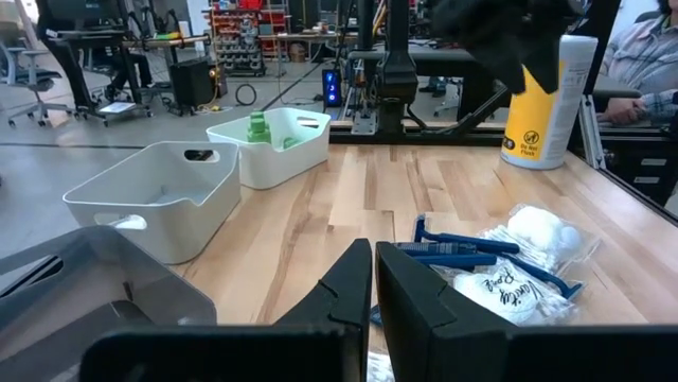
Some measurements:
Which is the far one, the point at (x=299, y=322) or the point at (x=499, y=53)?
point at (x=499, y=53)

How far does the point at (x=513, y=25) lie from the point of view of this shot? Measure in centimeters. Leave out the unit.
30.7

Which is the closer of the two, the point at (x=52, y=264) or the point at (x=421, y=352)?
point at (x=421, y=352)

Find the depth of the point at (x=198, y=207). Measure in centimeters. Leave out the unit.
38.8

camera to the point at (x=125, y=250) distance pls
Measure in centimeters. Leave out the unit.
29.7

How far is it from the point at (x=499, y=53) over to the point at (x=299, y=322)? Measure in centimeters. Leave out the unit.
33.9

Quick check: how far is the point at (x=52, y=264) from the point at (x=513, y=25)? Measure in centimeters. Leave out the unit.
45.6

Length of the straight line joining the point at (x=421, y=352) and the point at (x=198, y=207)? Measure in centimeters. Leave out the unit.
36.9

